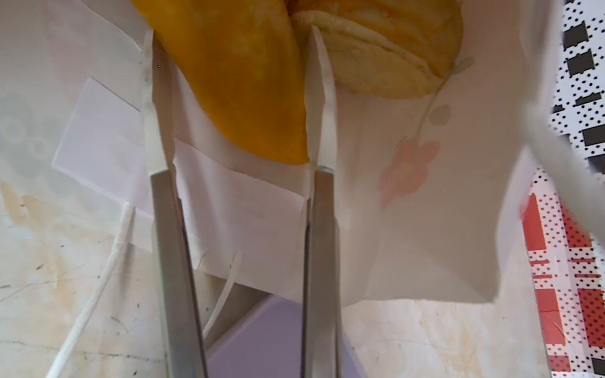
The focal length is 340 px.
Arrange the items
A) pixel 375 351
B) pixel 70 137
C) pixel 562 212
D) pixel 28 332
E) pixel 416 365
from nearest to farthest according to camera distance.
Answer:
1. pixel 28 332
2. pixel 70 137
3. pixel 375 351
4. pixel 416 365
5. pixel 562 212

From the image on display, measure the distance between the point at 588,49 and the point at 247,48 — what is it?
0.471 meters

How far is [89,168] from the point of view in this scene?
0.481ft

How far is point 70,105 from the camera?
146 mm

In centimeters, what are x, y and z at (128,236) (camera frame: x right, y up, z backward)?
(-8.4, -2.1, -15.3)

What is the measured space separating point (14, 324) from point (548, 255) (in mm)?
562

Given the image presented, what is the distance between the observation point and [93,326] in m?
0.136

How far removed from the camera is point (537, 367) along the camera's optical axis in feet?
1.344

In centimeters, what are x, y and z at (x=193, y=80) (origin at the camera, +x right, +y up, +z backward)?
(-4.4, 4.0, -13.3)

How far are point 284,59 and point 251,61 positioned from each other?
0.53 inches

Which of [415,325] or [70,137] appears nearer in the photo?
[70,137]

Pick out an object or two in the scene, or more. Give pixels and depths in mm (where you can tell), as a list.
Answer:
- loose cord handle [74, 338]
- round bun [375, 37]: 139 mm

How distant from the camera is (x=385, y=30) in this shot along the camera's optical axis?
0.454 feet

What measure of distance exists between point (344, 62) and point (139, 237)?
12.0 cm

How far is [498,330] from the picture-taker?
36.8 centimetres

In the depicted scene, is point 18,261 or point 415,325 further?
point 415,325

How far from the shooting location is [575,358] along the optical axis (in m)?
0.473

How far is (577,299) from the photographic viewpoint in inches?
18.49
